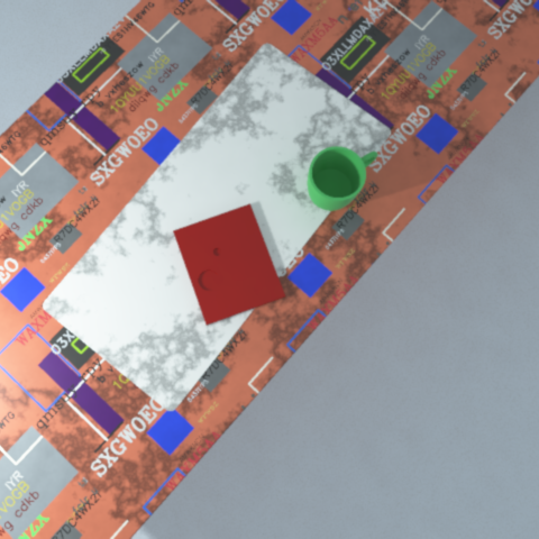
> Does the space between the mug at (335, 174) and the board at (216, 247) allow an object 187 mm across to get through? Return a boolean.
False
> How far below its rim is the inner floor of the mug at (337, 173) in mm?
Approximately 81 mm
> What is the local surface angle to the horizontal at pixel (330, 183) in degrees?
Approximately 0 degrees
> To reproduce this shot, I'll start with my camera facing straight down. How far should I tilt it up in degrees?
Approximately 11 degrees
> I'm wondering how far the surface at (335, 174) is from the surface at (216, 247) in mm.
Approximately 256 mm
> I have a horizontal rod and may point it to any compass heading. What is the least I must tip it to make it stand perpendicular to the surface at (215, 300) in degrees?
Approximately 90 degrees
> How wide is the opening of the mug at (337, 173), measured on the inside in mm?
Approximately 87 mm
